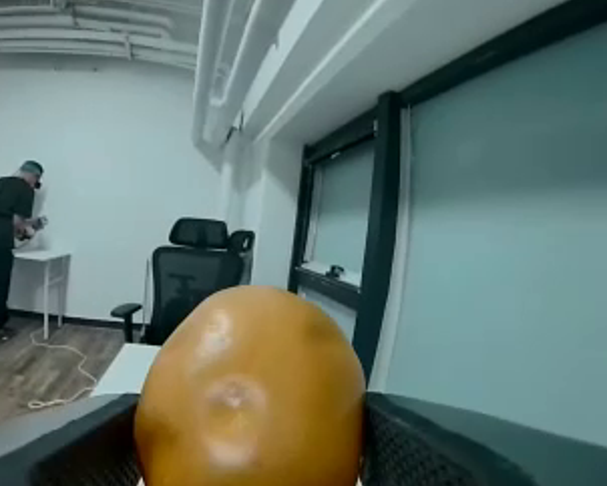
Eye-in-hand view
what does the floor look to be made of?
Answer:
wood or wood-look planks
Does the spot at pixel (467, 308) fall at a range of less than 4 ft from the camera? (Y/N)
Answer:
Y
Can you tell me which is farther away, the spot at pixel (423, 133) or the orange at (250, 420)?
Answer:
The spot at pixel (423, 133)
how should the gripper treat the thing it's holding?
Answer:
Use a gentle, steady grip so the fruit's skin doesn't get bruised or split.
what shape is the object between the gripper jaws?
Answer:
It's rounded, roughly like a ball or an egg.
